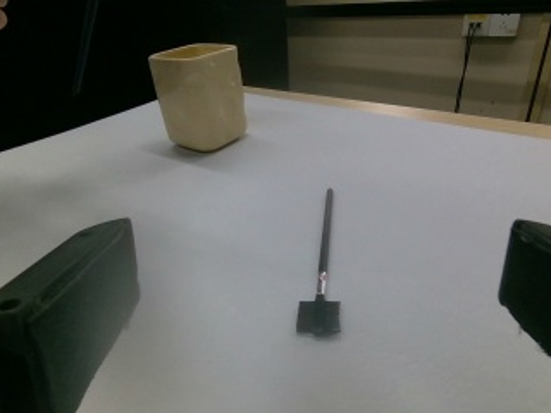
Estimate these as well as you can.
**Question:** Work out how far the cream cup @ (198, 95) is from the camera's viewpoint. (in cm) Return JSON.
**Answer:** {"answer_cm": 40.9}

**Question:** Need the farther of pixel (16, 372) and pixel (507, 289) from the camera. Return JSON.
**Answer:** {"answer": "pixel (507, 289)"}

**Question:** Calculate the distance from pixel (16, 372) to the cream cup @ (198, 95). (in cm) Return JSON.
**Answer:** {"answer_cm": 38.5}

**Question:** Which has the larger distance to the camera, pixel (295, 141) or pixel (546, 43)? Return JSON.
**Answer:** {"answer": "pixel (546, 43)"}

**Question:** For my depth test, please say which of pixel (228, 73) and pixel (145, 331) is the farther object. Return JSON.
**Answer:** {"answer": "pixel (228, 73)"}

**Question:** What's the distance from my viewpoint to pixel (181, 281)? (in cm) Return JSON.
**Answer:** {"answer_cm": 26.4}

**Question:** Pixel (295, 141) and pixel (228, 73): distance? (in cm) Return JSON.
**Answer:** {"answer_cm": 11.1}

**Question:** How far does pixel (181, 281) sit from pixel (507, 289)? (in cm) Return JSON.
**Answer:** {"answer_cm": 21.9}

